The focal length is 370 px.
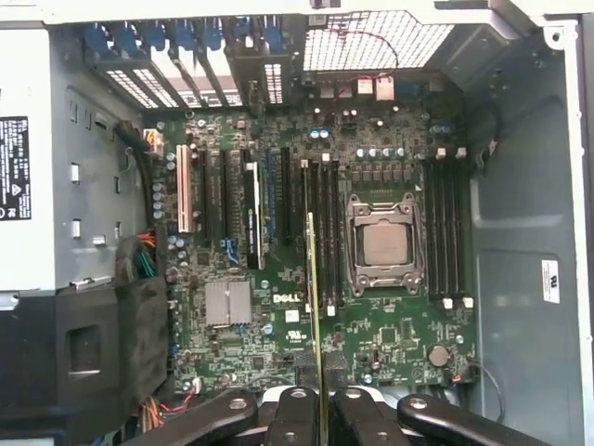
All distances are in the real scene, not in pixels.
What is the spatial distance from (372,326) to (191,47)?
0.296 metres

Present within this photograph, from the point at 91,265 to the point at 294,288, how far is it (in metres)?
0.185

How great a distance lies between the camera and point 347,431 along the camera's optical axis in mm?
99

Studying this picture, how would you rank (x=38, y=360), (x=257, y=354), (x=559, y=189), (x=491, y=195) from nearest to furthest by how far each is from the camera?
(x=38, y=360) → (x=559, y=189) → (x=491, y=195) → (x=257, y=354)

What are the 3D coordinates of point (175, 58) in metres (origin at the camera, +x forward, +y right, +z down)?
(0.268, -0.088, -0.125)

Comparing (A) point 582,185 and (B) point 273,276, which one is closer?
(A) point 582,185

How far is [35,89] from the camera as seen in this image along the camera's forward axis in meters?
0.226

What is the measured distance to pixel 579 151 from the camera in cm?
22.7

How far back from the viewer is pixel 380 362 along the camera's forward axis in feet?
1.218

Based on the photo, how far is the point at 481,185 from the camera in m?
0.363

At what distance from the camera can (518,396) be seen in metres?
0.309

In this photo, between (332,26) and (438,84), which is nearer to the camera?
(332,26)

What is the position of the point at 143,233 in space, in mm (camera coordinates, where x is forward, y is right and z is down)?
(343, -142, 5)

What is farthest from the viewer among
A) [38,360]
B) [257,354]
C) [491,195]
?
[257,354]

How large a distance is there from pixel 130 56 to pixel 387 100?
0.226 m

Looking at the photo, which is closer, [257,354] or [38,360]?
[38,360]

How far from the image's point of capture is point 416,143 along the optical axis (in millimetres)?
376

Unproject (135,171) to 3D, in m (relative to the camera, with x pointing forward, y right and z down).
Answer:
(0.349, -0.153, -0.054)

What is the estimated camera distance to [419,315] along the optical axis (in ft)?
1.223

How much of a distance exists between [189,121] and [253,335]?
22.8cm

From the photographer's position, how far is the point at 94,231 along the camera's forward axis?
10.77 inches

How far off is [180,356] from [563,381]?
0.324m

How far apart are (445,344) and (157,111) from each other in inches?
14.83
